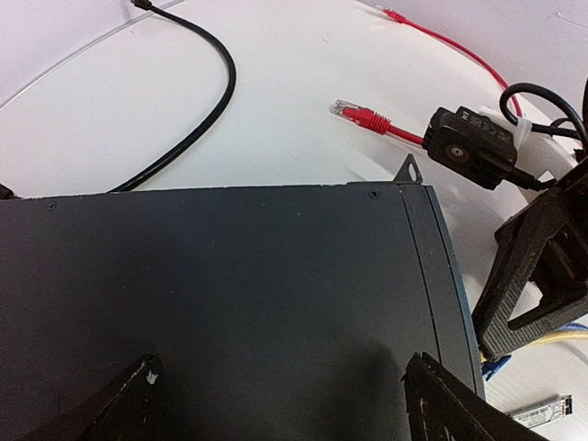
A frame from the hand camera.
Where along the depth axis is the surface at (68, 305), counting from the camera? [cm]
The depth of the surface at (68, 305) is 10.1 centimeters.
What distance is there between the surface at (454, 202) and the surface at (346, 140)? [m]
The surface at (454, 202) and the surface at (346, 140) sit about 0.088 meters from each other.
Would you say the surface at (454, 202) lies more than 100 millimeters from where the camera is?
yes
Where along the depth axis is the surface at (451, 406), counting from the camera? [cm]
From the lens, the surface at (451, 406) is about 6.2 centimeters away.
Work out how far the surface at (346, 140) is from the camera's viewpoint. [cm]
The surface at (346, 140) lies at roughly 21.5 centimeters from the camera.
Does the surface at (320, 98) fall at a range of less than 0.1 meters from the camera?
no
